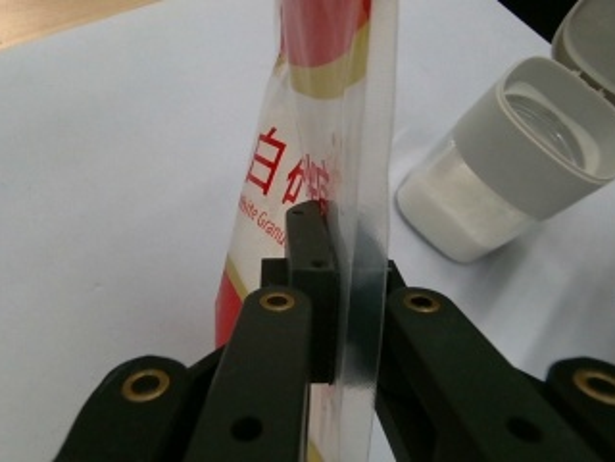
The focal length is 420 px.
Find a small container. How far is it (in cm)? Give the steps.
Pixel: (537, 149)
Endpoints: (508, 71), (612, 179)
Size in the image = √((612 - 508)² + (179 - 71)²) = 150 px
Actual size ≈ 7.6 cm
Depth = focal length × actual size / size in the image = 420 × 7.6 / 150 = 21.3 cm
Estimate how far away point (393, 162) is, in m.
0.306
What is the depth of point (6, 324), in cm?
19.0
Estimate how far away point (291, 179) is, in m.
0.138
